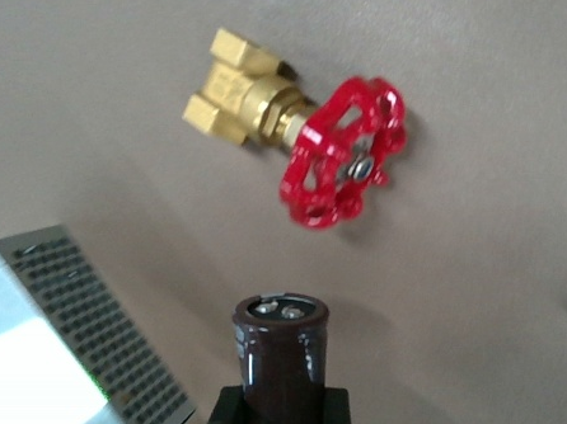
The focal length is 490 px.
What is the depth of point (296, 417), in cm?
15.3
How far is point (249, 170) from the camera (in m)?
0.20
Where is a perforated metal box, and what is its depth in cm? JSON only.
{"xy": [31, 345], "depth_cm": 19.7}
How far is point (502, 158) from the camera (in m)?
0.17
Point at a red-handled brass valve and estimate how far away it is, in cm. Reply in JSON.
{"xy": [341, 152], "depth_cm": 13.9}
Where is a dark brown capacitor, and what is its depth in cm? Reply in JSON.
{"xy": [280, 358], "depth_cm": 14.8}
